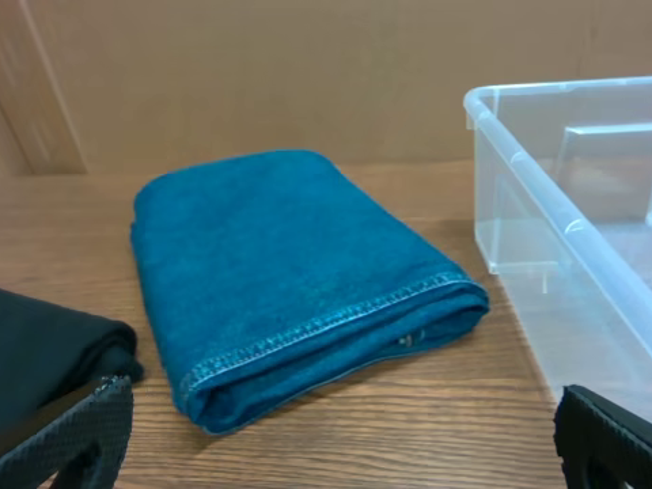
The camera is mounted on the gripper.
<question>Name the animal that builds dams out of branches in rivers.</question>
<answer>The beaver</answer>
<question>Along the viewing direction, how far away is the spot near <315, 68> (inches)?</question>
<answer>21.7 inches</answer>
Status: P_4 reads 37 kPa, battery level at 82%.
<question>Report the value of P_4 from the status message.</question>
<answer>P_4 is 37 kPa.</answer>
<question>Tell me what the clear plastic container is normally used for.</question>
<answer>It is normally used for storing or carrying things.</answer>
<question>Is the gap between the camera and the black folded cloth near <2, 355> smaller than 5 inches? Write 1 for yes and 0 for no.</question>
<answer>0</answer>
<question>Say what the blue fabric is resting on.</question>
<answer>A brown wood-grain surface</answer>
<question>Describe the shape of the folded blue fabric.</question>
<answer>It is a flat, roughly rectangular bundle with rounded corners.</answer>
<question>Need depth of the spot at <256, 99> from the camera. Measure in inches.</question>
<answer>22.8 inches</answer>
